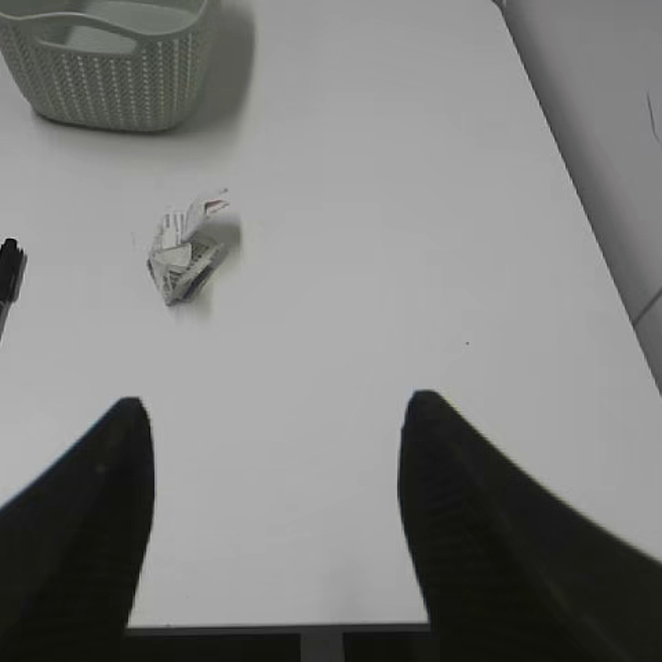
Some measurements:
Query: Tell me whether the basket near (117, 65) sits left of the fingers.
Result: yes
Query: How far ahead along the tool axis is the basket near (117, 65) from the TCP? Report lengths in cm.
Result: 37.4 cm
